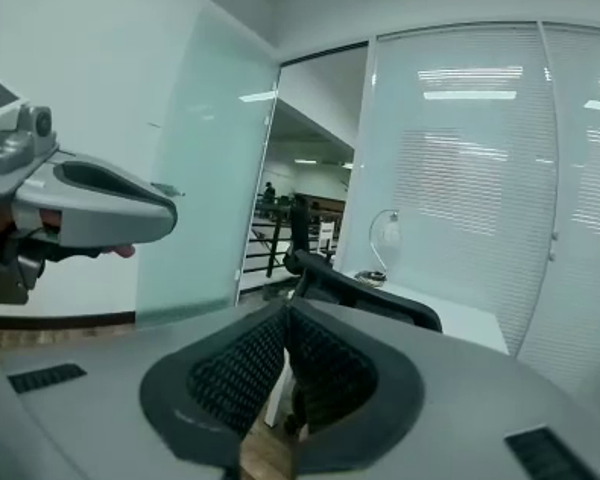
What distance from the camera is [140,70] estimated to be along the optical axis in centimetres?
96.1

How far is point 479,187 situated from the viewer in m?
0.981

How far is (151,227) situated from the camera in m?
0.155

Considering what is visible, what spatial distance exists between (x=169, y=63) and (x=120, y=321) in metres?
1.864

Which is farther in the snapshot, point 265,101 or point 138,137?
point 265,101

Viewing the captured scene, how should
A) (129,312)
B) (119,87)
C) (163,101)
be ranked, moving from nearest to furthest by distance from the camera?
(119,87) < (163,101) < (129,312)

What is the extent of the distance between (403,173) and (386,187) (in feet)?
0.409

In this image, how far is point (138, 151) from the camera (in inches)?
46.21

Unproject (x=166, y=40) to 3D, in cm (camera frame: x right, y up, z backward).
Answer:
(-87.4, 125.0, -97.4)

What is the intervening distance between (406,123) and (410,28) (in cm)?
67.4

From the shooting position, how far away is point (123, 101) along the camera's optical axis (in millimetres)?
977

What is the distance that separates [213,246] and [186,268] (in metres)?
0.283

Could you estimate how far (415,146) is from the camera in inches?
45.45

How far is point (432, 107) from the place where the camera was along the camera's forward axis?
3.474ft

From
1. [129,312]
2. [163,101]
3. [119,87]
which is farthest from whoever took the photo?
[129,312]

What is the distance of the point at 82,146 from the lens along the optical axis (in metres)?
0.914

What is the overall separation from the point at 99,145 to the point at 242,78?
1182mm

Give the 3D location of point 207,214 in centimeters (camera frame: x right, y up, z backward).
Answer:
(-73.0, 17.9, -172.5)

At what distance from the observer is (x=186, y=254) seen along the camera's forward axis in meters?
1.701

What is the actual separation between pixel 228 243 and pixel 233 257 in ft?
0.501

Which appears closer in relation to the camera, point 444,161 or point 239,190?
point 444,161

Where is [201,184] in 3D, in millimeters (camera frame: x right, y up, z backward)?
(-745, 397, -1596)

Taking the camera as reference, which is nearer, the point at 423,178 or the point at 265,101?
the point at 423,178
